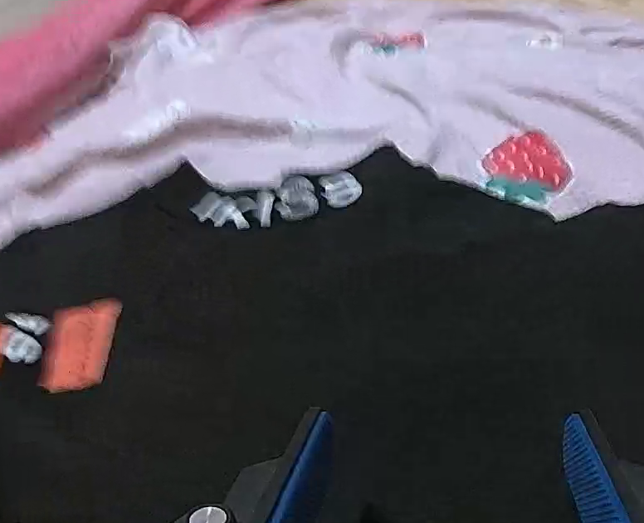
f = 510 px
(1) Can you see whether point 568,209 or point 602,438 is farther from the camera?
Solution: point 568,209
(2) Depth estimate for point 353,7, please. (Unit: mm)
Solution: 584
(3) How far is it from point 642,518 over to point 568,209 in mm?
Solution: 192
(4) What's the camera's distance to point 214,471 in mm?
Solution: 159
